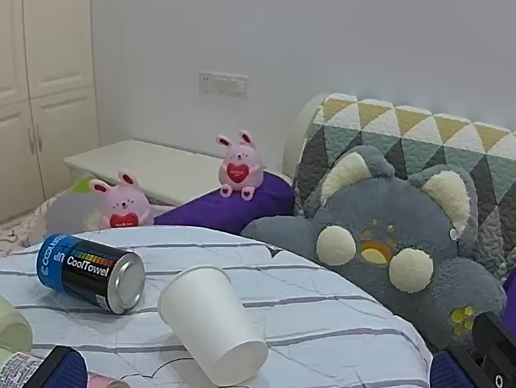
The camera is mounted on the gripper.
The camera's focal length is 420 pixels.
In the camera's view, which way would the white paper cup need to slide to line up with the grey plush: right or left? Right
Suppose the picture is drawn on a screen starting at its bottom row. Which shows up first, the white paper cup or the grey plush? The white paper cup
A tight bounding box around the white paper cup must grow to also include the grey plush. Which side edge has to be pushed outward, the left or right one? Right
A robot ignoring depth compares the image sizes of the white paper cup and the grey plush. Would it overestimate or underestimate the true size of the white paper cup relative to the grey plush? Overestimate
Sorting items by how far they are from the camera, farthest first, does the grey plush come after the white paper cup? No
